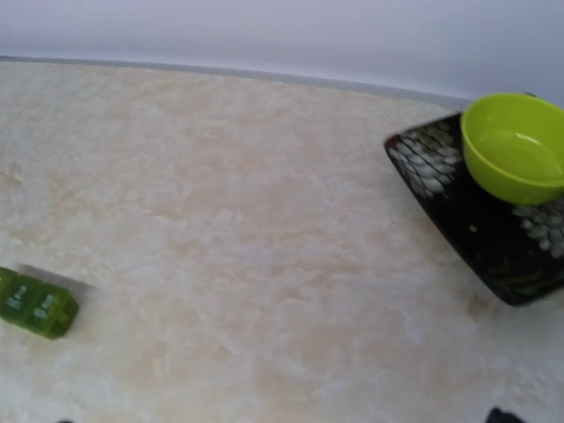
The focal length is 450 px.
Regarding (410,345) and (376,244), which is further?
(376,244)

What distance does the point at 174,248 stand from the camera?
373mm

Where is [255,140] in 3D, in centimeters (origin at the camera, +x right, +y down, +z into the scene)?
(-2.3, -7.2, 45.1)

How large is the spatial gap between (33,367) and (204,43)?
1.389ft

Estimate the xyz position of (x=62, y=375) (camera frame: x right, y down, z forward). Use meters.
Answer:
(-0.162, 0.123, 0.307)

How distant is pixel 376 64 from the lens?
500 mm

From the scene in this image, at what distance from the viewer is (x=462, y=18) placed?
0.423 metres

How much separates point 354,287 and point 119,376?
18.7 centimetres

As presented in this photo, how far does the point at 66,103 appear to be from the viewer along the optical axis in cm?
53.0

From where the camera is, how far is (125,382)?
0.992 feet

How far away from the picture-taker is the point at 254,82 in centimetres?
51.6

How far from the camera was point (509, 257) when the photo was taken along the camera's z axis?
32.7 cm

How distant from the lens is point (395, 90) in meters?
0.504

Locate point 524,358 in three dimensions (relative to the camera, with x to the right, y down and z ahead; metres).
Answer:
(0.175, 0.104, 0.286)

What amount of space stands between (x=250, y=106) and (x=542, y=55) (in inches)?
12.61

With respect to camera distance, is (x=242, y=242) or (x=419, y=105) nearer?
(x=242, y=242)

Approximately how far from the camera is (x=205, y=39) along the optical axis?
547 millimetres

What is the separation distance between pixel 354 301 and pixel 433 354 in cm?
6.9

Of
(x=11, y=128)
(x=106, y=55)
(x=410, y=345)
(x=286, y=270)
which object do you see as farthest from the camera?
(x=106, y=55)

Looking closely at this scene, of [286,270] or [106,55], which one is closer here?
[286,270]

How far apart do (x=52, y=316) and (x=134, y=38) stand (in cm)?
41.4

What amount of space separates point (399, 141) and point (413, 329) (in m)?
0.171

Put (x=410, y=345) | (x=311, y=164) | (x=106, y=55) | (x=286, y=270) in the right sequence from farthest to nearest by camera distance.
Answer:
(x=106, y=55) > (x=311, y=164) > (x=286, y=270) > (x=410, y=345)
